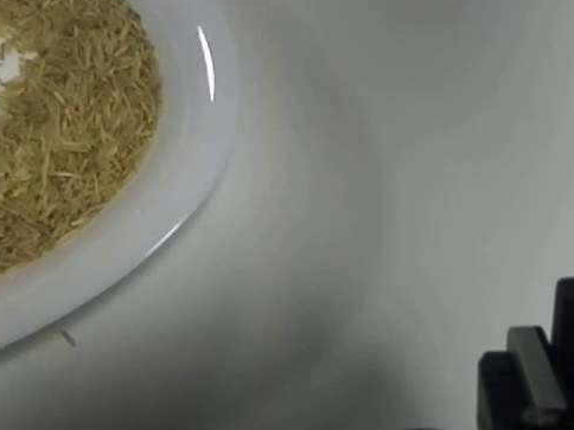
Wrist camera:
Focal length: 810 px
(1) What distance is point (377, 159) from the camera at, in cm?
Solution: 33.5 centimeters
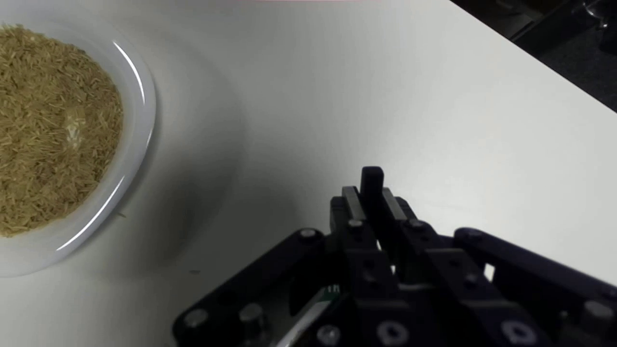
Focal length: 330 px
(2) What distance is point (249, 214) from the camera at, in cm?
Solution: 27.8 centimeters
